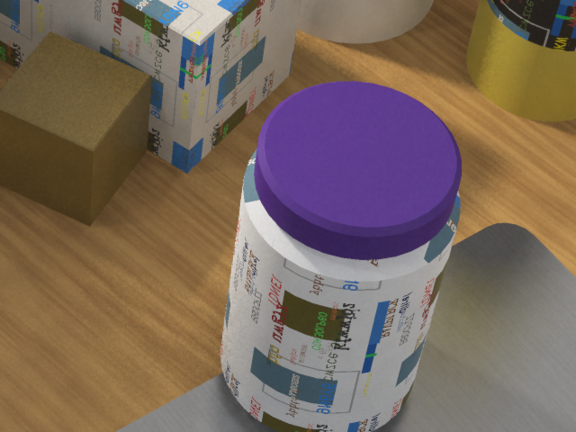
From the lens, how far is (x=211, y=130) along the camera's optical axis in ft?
2.318

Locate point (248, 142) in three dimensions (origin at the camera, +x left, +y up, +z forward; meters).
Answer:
(0.015, 0.028, 0.722)

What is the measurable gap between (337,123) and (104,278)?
13.6 cm

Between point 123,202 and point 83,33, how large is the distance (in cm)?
6.4

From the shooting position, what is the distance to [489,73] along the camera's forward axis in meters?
0.742

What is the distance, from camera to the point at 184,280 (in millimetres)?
677

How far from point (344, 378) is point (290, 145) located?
0.273 feet

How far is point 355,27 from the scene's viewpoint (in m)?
0.755

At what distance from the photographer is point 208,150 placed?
28.11 inches

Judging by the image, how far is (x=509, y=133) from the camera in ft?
2.427

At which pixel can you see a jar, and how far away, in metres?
(338,257), 0.563 metres

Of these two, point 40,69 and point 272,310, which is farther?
point 40,69

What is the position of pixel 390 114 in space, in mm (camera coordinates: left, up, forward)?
(-32, 31, 581)

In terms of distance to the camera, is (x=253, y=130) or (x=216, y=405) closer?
(x=216, y=405)

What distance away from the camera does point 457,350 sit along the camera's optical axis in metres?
0.669

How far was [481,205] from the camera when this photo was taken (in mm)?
714

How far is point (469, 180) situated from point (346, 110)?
152 millimetres

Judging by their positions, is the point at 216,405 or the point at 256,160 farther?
the point at 216,405
